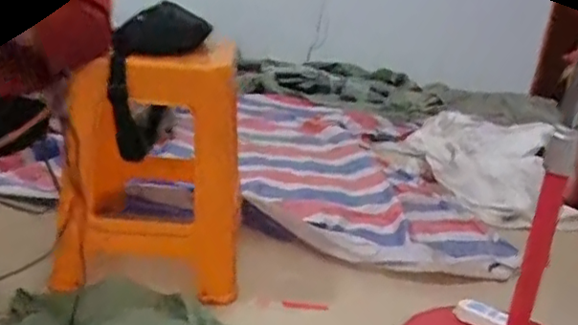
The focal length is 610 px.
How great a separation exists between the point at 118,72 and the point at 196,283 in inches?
17.11

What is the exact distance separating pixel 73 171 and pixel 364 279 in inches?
26.90

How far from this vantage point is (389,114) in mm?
2343

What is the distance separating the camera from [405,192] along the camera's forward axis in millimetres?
1688

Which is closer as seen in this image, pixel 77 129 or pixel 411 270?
pixel 77 129

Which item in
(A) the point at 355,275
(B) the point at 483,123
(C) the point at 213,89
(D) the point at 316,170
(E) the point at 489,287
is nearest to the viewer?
(C) the point at 213,89

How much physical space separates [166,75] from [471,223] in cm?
94.3

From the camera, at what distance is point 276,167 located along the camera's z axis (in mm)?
1820

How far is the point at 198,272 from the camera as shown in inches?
47.49

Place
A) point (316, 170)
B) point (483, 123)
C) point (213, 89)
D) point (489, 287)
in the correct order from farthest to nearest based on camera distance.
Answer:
point (483, 123) > point (316, 170) > point (489, 287) > point (213, 89)

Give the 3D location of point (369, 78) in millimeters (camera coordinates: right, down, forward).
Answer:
(347, -360, 2634)

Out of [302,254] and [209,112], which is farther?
[302,254]

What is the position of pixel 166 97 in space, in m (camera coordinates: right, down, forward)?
(-0.218, -0.117, 1.097)

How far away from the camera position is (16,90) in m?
1.143

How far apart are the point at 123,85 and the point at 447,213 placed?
0.937 metres

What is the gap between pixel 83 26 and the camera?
107.7 cm

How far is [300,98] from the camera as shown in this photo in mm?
2485

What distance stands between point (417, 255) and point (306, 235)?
11.05 inches

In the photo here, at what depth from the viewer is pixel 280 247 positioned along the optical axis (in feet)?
4.914

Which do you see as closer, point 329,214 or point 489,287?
point 489,287

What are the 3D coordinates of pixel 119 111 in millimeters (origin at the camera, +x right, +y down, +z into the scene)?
(-311, -94, 1121)

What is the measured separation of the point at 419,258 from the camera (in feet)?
4.956

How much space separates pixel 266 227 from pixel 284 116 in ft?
2.622
